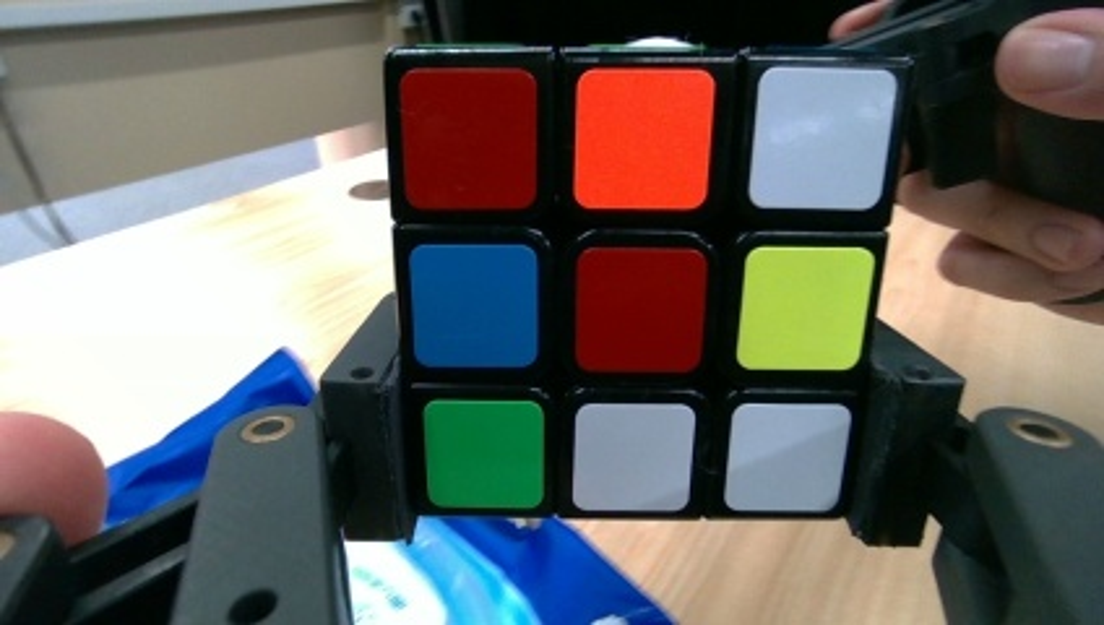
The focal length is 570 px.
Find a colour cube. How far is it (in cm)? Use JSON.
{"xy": [641, 191], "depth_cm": 7.1}
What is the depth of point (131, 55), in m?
1.218
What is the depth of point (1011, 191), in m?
0.173
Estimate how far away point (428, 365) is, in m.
0.078
